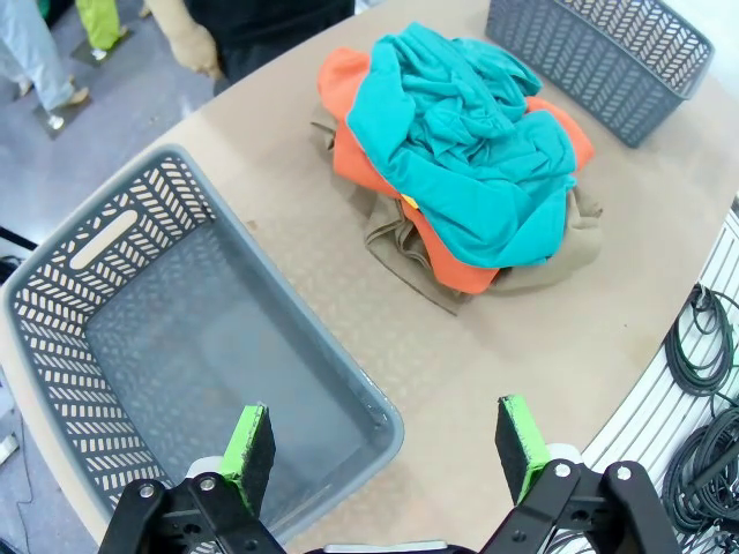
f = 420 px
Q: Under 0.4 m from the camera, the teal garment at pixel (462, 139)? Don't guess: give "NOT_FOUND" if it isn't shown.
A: yep
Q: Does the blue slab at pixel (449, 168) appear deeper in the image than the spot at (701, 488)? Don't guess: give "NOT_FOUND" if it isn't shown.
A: NOT_FOUND
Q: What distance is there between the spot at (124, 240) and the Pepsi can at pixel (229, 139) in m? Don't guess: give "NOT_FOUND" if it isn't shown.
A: NOT_FOUND
